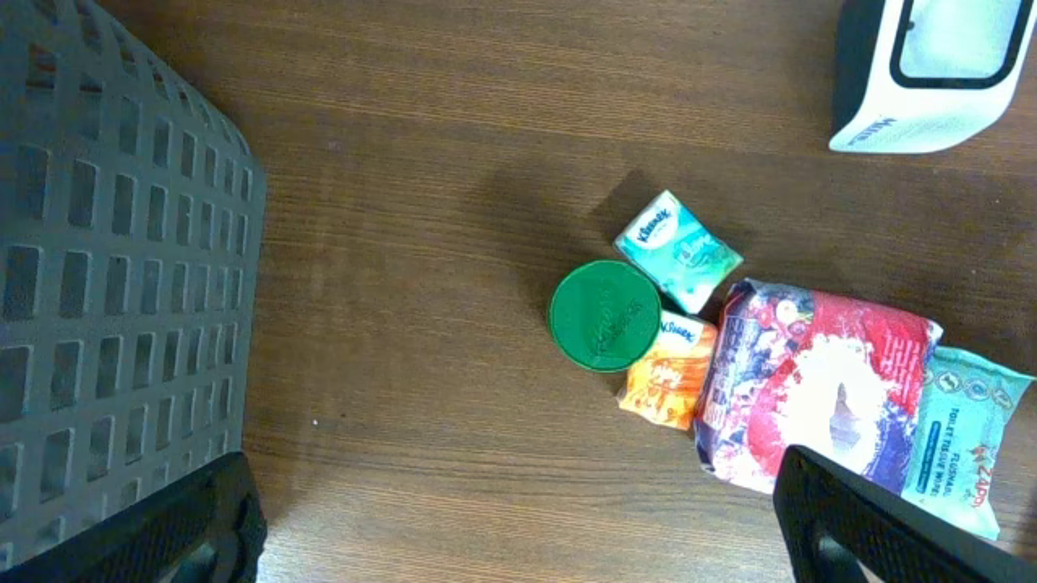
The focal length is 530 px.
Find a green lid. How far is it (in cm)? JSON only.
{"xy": [606, 310], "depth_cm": 31.0}
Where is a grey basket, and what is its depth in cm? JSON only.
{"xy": [135, 180], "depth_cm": 24.2}
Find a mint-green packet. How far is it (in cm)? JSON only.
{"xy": [974, 391], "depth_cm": 34.3}
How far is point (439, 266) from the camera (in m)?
0.40
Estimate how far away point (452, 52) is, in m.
0.40
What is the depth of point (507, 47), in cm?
40.0
